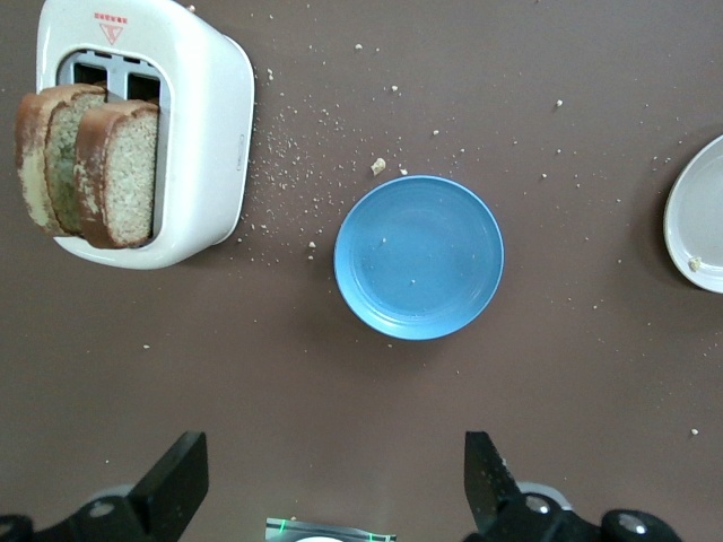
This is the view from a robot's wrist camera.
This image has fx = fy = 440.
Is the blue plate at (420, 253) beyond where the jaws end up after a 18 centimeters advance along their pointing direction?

yes

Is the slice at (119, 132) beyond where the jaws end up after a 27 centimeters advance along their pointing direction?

no

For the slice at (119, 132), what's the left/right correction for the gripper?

To be in line with the slice at (119, 132), the fingertips should slide 15.6 centimeters left.

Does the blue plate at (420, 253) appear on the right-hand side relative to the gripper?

yes

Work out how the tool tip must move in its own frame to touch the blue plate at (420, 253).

The hand-frame displacement from the fingertips to the blue plate at (420, 253) is 7.6 centimeters right, 5.7 centimeters up and 36.9 centimeters forward.

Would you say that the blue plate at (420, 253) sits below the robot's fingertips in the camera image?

No.

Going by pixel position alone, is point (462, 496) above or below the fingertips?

In the frame, point (462, 496) is below the fingertips.

